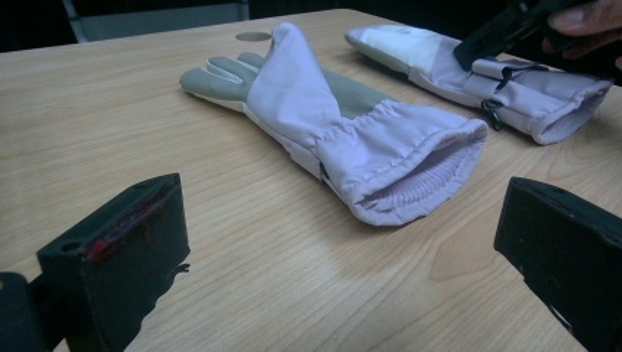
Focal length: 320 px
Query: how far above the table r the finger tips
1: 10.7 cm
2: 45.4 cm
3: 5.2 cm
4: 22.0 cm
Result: 3
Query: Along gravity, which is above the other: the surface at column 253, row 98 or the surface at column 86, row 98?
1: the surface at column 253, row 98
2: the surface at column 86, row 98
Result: 1
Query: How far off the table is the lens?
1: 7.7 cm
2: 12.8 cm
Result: 2
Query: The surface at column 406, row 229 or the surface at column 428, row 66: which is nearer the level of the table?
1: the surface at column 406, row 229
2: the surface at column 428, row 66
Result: 1
